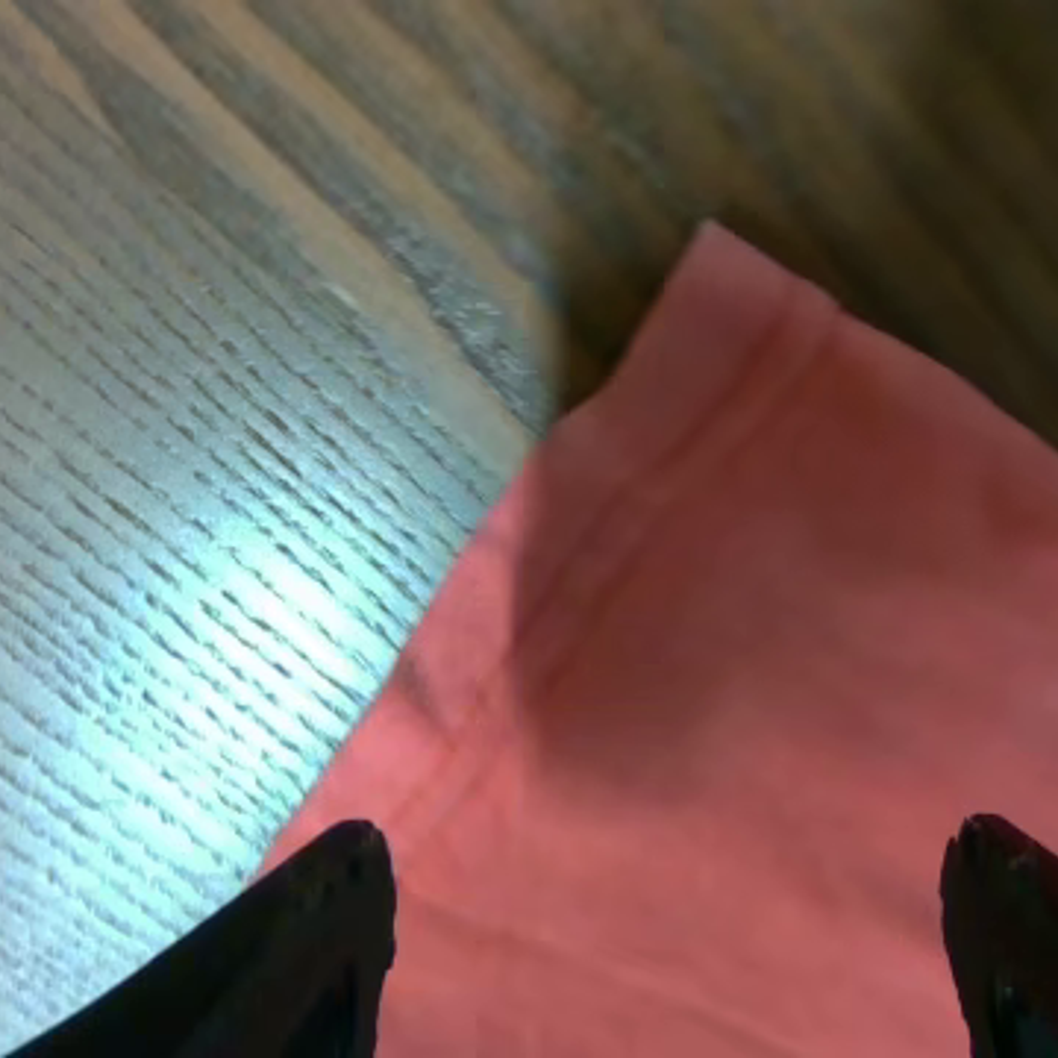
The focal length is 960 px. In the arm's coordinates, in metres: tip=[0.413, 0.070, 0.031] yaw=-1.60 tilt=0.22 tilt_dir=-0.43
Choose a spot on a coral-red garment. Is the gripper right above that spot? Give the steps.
Coral-red garment: pixel (812, 630)
Going straight down, the gripper lands at: (638, 691)
Error right in the picture ≈ 0.025 m
Error up in the picture ≈ 0.009 m
Picture right, in the arm's axes = (cos(yaw), sin(yaw)) = (cos(-1.60), sin(-1.60)) = (-0.029, -1.000)
Picture up, in the arm's axes = (-sin(yaw), cos(yaw)) = (1.000, -0.029)
Move = error right × picture right + error up × picture up = 0.025 × (-0.029, -1.000) + 0.009 × (1.000, -0.029) = (0.008, -0.025) m
Target = tip + move = (0.413, 0.070) + (0.008, -0.025) = (0.421, 0.045) m
Distance to move = √(0.008² + (-0.025)²) = 0.026 m
Lined up (within 0.02 m)? 0.026 ≥ 0.02, so no
